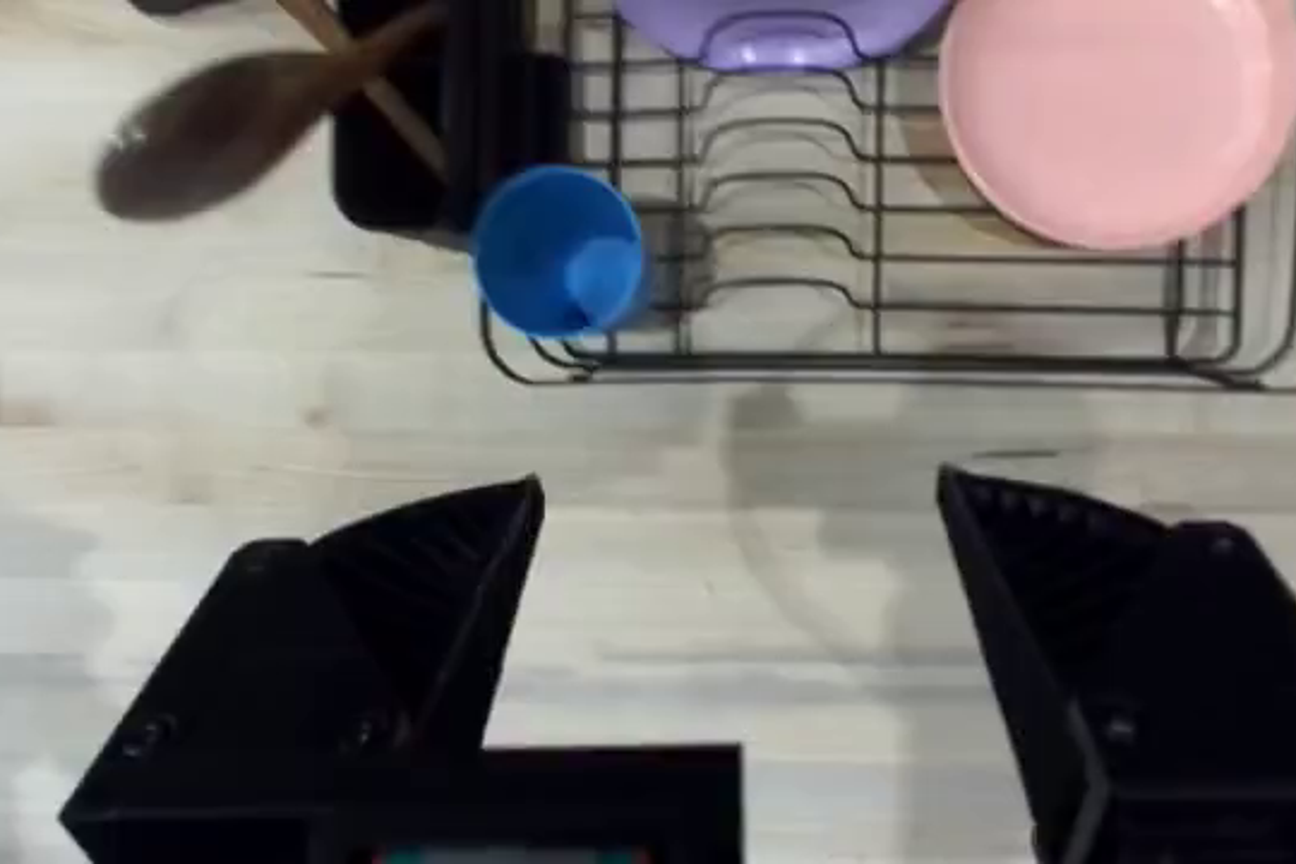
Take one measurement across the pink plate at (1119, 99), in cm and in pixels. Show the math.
Actual size ≈ 16.9 cm
Opposite edges: (946, 124), (1292, 124)
Size in the image = 1292 - 946 = 346 px
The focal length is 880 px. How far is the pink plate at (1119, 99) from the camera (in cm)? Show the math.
Distance = focal length * actual size / size in the image = 880 * 16.9 / 346 = 43.0 cm
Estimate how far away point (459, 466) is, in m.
0.512
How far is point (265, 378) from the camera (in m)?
0.518
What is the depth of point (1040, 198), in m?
0.457
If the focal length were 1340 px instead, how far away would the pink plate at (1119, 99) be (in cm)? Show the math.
Distance = focal length * actual size / size in the image = 1340 * 16.9 / 346 = 65.5 cm
